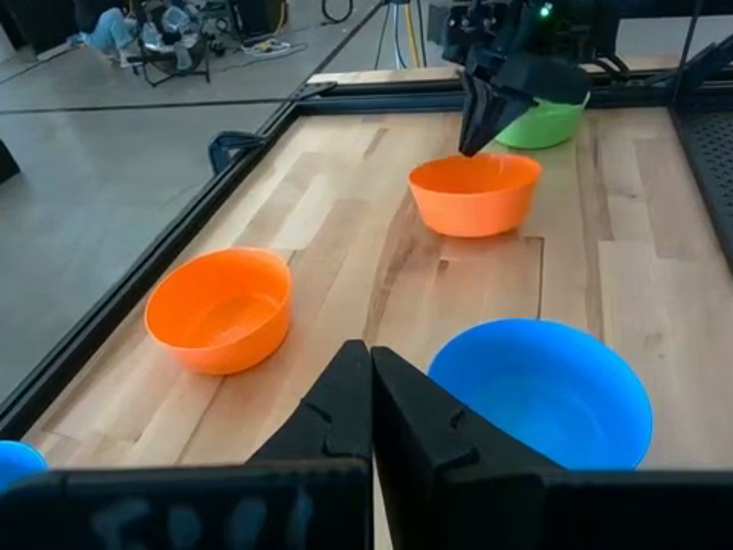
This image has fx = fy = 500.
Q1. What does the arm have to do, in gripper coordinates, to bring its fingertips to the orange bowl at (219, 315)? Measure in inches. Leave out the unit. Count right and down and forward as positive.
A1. [-4.3, 4.9, 12.1]

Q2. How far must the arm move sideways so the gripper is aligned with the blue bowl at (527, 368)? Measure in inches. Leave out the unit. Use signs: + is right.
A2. 4.7

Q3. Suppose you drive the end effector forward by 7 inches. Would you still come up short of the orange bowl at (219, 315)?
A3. Yes

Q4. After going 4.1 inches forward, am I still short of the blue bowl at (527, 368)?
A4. Yes

